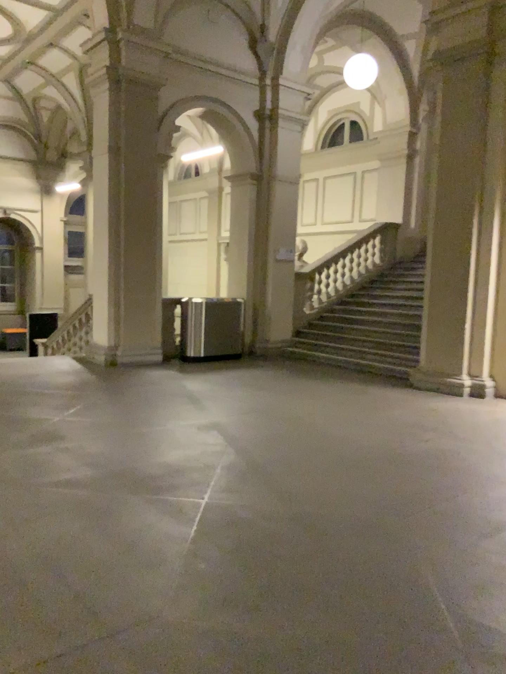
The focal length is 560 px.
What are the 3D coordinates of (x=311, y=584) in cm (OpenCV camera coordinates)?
(26, 114, 251)

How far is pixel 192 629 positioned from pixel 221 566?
1.59 feet

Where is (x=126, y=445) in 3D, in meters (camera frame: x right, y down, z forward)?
(-0.98, 0.91, 4.41)

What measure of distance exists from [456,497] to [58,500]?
2.46 m

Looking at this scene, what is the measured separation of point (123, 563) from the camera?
262cm

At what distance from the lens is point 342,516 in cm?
326

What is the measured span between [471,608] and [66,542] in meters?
1.91

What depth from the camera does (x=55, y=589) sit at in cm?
240

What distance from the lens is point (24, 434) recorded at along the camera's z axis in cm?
456

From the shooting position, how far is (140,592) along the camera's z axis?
94.4 inches

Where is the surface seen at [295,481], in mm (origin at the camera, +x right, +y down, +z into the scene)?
(290, 1023, 3777)

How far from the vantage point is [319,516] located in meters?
3.25

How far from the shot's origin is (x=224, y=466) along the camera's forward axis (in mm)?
4035

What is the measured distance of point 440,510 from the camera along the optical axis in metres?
3.39

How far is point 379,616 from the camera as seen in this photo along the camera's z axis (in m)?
2.29
